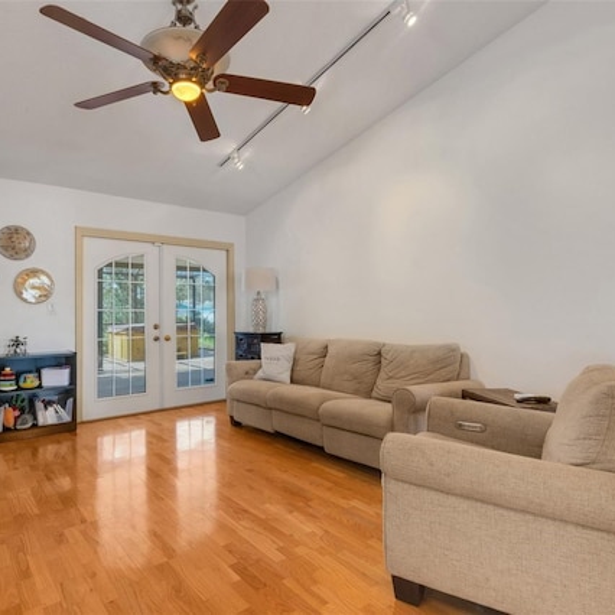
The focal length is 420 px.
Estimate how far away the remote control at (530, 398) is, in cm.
259.6
